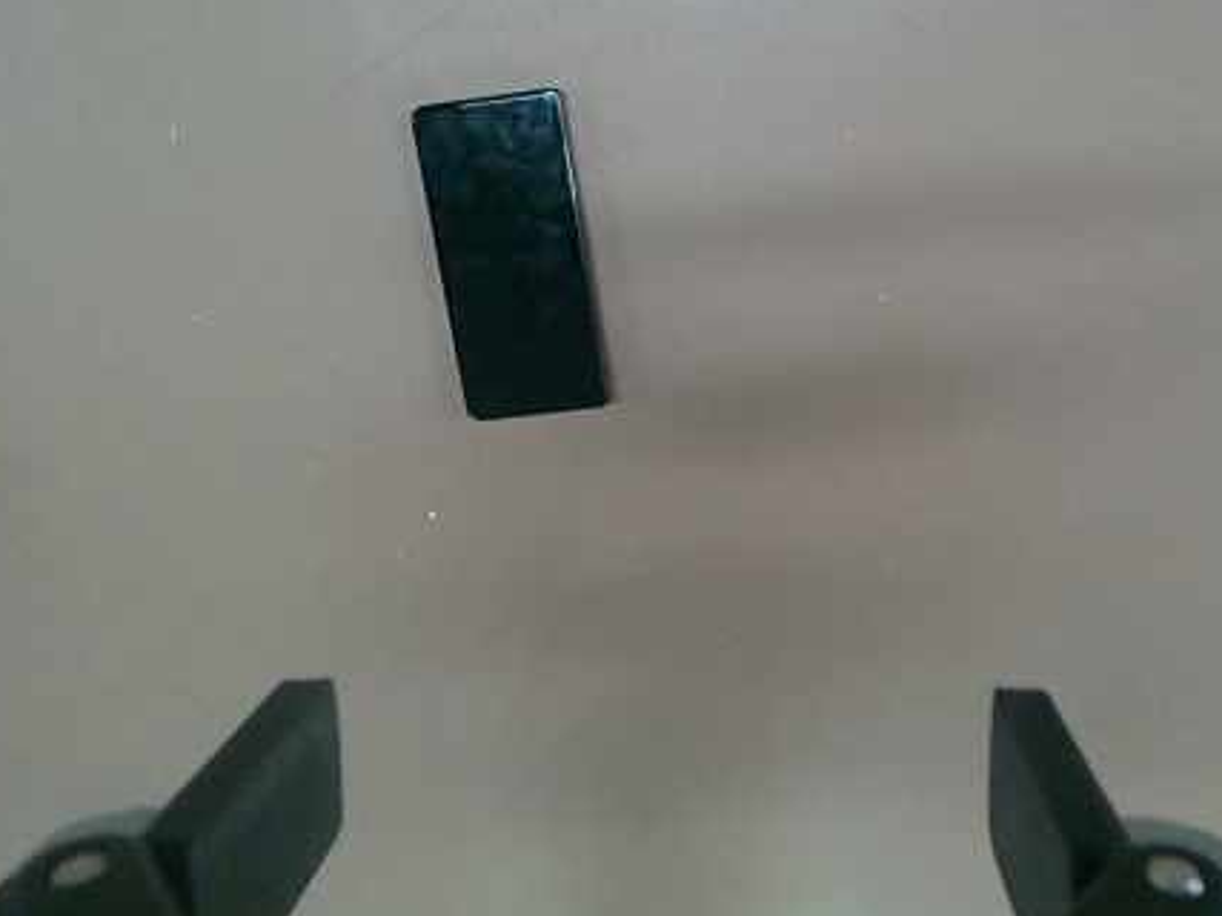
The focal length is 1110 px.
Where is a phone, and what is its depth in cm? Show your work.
Pixel: (496, 150)
Edges: (485, 98), (536, 412)
Span in the image = √((536 - 485)² + (412 - 98)²) = 318 px
Physical span ≈ 15.6 cm
Distance = focal length × physical span / span in the image = 1110 × 15.6 / 318 = 54.5 cm
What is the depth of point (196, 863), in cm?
11.3
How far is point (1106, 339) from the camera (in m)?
0.55
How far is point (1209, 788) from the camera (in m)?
0.61
